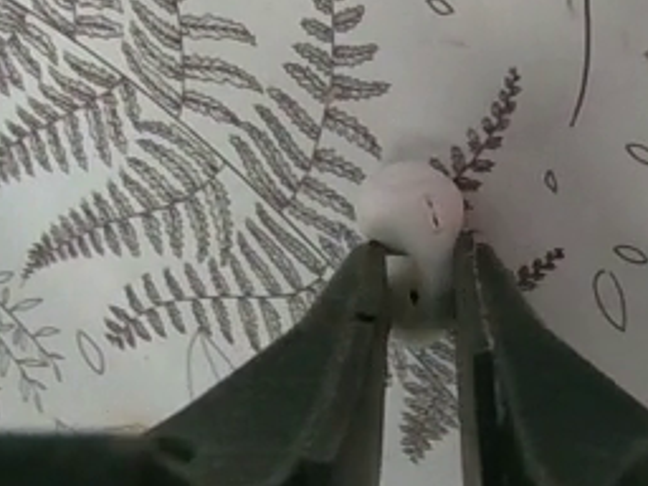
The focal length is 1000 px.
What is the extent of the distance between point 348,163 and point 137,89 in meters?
0.04

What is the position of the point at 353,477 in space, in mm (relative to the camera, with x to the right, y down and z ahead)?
(3, 20, 88)

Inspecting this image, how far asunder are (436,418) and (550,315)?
0.03 metres

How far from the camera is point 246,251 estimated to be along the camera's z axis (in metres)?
0.18

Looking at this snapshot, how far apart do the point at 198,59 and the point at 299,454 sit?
0.351 feet

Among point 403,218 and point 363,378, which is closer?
point 363,378

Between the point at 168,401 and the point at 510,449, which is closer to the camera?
the point at 510,449

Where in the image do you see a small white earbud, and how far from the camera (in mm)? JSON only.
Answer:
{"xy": [411, 208], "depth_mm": 154}

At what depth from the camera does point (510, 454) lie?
7.6 centimetres

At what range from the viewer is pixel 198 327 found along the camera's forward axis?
189mm

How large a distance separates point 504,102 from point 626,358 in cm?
4.3

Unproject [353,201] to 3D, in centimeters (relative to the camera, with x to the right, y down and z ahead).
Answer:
(0.5, -0.7, 16.4)

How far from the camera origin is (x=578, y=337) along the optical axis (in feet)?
0.50

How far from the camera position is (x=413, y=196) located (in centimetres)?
15.4

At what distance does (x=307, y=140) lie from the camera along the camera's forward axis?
164 mm

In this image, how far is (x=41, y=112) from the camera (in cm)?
19.0

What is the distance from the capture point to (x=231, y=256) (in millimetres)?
180
